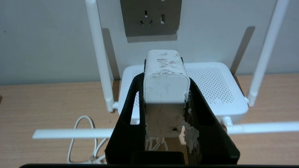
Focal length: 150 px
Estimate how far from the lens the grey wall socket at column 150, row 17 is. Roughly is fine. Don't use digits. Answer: two hundred thirty-one millimetres
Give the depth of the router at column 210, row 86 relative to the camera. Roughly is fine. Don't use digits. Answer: two hundred forty-seven millimetres
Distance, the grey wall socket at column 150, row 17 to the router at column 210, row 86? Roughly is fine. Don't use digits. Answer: one hundred forty-four millimetres
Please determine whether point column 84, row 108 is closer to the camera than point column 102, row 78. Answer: no
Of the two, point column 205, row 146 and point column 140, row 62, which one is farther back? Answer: point column 140, row 62
